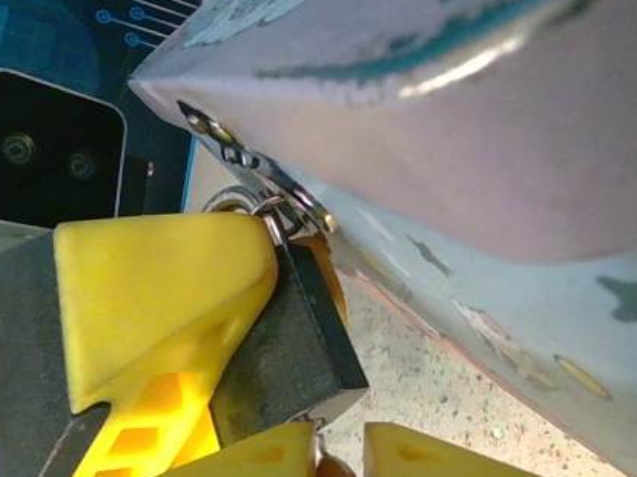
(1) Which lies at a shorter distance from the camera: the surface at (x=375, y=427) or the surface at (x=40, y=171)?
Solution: surface at (x=375, y=427)
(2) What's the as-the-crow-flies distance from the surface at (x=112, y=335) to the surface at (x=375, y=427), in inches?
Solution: 1.7
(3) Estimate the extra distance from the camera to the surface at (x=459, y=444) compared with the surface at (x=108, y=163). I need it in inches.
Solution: 1.1
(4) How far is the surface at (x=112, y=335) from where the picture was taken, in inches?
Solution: 3.7
